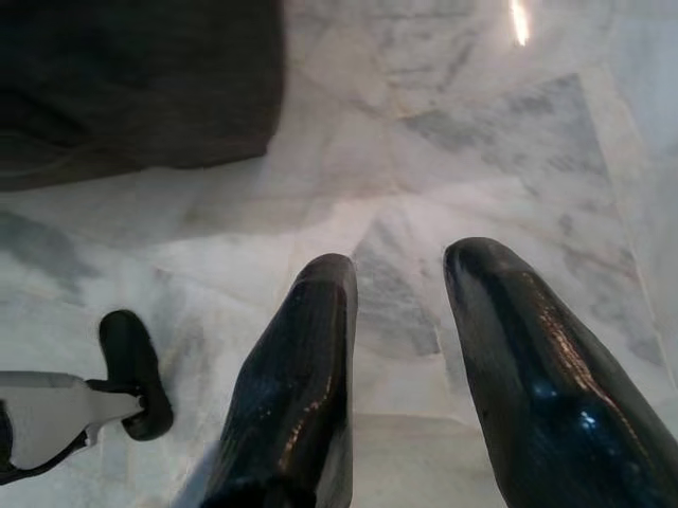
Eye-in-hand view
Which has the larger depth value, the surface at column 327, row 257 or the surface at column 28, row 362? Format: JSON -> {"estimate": "surface at column 28, row 362"}
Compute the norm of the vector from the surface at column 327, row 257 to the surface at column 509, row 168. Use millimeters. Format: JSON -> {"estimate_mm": 628}
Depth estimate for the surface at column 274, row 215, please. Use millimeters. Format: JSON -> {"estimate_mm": 642}
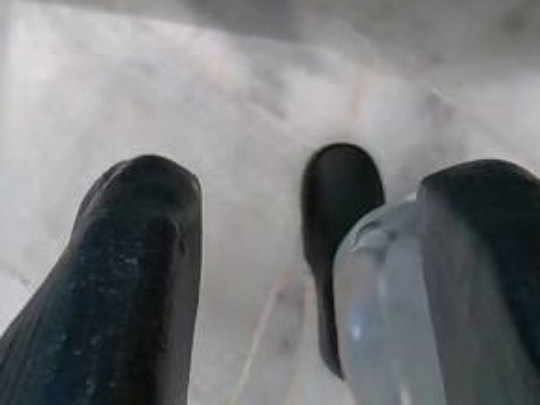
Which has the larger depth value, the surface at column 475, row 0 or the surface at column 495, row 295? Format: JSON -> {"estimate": "surface at column 475, row 0"}
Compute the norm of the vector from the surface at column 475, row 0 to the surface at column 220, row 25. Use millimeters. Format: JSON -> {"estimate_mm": 218}
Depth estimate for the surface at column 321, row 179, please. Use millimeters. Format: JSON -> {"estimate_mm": 634}
